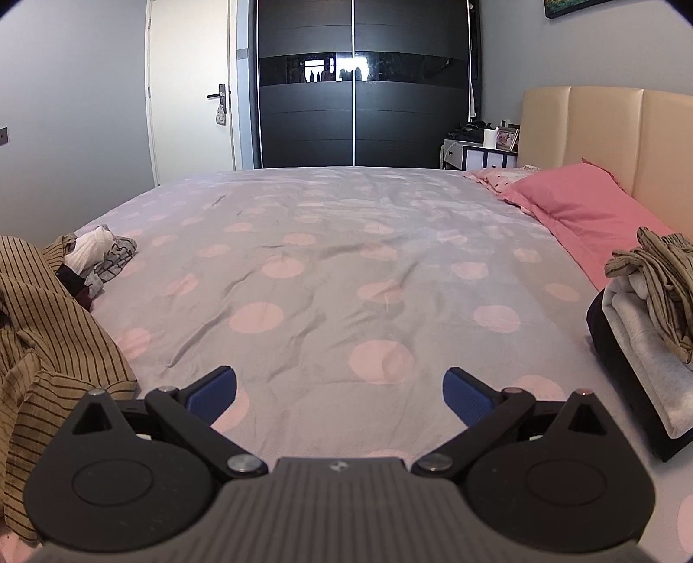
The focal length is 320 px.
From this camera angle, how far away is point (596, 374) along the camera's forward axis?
0.992 ft

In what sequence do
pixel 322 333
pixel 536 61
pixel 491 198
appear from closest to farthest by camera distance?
pixel 322 333 → pixel 491 198 → pixel 536 61

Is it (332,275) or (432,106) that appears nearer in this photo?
(332,275)

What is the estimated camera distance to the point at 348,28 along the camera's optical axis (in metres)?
1.82

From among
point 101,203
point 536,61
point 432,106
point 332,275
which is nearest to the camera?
point 332,275

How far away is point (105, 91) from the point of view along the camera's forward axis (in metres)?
1.49

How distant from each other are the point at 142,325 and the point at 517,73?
2.21m

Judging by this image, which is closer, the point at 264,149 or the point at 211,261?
the point at 211,261

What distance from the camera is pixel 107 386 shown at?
0.26 meters

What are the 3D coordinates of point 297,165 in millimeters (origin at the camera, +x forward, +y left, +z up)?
(2390, 365, 993)

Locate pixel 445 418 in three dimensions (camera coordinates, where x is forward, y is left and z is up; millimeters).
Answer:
(276, -94, -117)

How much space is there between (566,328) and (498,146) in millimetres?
1625

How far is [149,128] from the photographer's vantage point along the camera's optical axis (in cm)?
212.7

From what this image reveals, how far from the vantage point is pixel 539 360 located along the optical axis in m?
0.34

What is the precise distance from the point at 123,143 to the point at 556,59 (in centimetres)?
285.7

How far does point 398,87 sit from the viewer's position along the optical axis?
2.05m

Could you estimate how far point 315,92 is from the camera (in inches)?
82.27

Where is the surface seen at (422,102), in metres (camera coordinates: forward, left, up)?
(2.091, -0.592, 1.421)

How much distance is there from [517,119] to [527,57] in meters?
0.42

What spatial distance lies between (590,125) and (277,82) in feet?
6.95

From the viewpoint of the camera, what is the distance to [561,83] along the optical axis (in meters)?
1.06

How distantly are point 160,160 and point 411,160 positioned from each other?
6.832ft
